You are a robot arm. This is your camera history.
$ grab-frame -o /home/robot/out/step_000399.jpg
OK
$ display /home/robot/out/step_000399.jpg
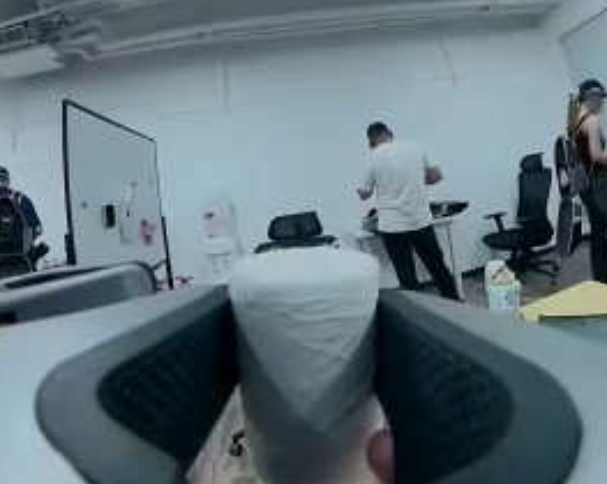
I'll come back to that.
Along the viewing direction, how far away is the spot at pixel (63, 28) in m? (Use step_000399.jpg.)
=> 2.40
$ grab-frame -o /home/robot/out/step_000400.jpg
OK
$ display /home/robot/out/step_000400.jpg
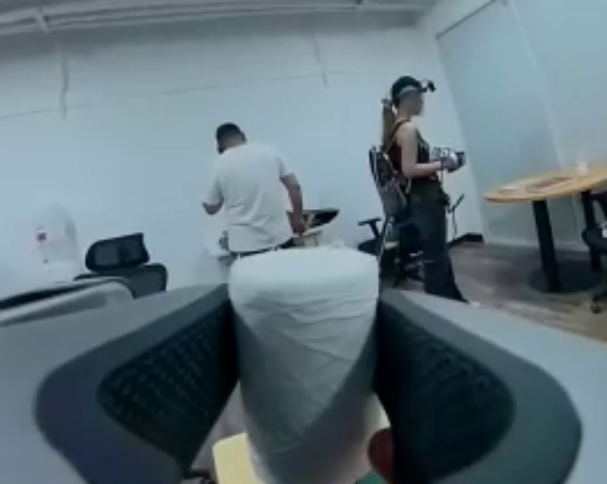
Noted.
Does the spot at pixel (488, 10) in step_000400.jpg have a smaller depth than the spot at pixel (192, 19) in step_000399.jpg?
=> yes
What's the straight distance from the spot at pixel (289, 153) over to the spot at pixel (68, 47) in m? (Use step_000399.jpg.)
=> 2.31
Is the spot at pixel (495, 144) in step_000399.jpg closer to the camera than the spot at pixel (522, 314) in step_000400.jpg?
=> no
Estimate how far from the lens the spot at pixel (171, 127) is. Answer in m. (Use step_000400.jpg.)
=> 2.60
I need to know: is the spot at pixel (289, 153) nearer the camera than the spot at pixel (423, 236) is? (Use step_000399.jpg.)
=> no
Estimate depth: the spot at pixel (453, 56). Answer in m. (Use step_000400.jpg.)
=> 2.87
